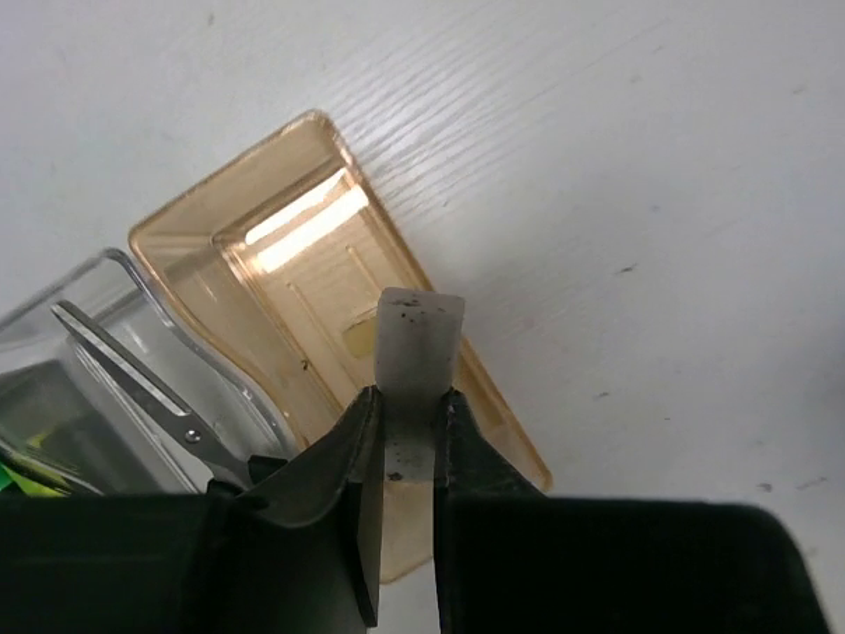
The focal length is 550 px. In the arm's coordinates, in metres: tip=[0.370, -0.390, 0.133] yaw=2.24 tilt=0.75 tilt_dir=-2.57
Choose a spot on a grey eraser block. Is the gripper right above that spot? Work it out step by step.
Grey eraser block: pixel (416, 350)
Going straight down, the gripper lands at: (415, 403)
Error right in the picture ≈ 0.000 m
Error up in the picture ≈ 0.016 m
Picture right, in the arm's axes = (cos(yaw), sin(yaw)) = (cos(2.24), sin(2.24)) = (-0.620, 0.784)
Picture up, in the arm's axes = (-sin(yaw), cos(yaw)) = (-0.784, -0.620)
Move = error right × picture right + error up × picture up = 0.000 × (-0.620, 0.784) + 0.016 × (-0.784, -0.620) = (-0.013, -0.010) m
New position = tip + move = (0.370, -0.390) + (-0.013, -0.010) = (0.357, -0.400) m
Length of the move = √((-0.013)² + (-0.010)²) = 0.016 m
Lined up (within 0.02 m)? 0.016 < 0.02, so yes
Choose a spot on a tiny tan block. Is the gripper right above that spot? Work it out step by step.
Tiny tan block: pixel (360, 336)
Going straight down, the gripper lands at: (415, 403)
Error right in the picture ≈ -0.022 m
Error up in the picture ≈ 0.003 m
Picture right, in the arm's axes = (cos(yaw), sin(yaw)) = (cos(2.24), sin(2.24)) = (-0.620, 0.784)
Picture up, in the arm's axes = (-sin(yaw), cos(yaw)) = (-0.784, -0.620)
Move = error right × picture right + error up × picture up = -0.022 × (-0.620, 0.784) + 0.003 × (-0.784, -0.620) = (0.011, -0.019) m
New position = tip + move = (0.370, -0.390) + (0.011, -0.019) = (0.381, -0.409) m
Length of the move = √(0.011² + (-0.019)²) = 0.022 m
Lined up (within 0.02 m)? 0.022 ≥ 0.02, so no
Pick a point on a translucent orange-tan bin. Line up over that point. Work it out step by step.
Translucent orange-tan bin: pixel (209, 252)
Going straight down, the gripper lands at: (415, 403)
Error right in the picture ≈ -0.089 m
Error up in the picture ≈ 0.042 m
Picture right, in the arm's axes = (cos(yaw), sin(yaw)) = (cos(2.24), sin(2.24)) = (-0.620, 0.784)
Picture up, in the arm's axes = (-sin(yaw), cos(yaw)) = (-0.784, -0.620)
Move = error right × picture right + error up × picture up = -0.089 × (-0.620, 0.784) + 0.042 × (-0.784, -0.620) = (0.022, -0.096) m
New position = tip + move = (0.370, -0.390) + (0.022, -0.096) = (0.392, -0.486) m
Length of the move = √(0.022² + (-0.096)²) = 0.098 m
Lined up to begin with (within 0.02 m)? 0.098 ≥ 0.02, so no
